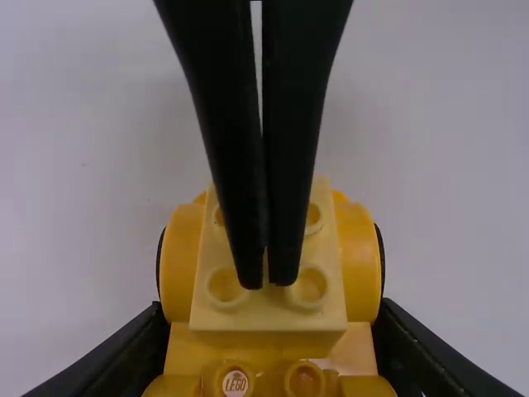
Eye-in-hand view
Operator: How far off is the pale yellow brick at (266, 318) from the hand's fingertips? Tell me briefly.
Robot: About 0.03 meters from the pale yellow brick at (266, 318).
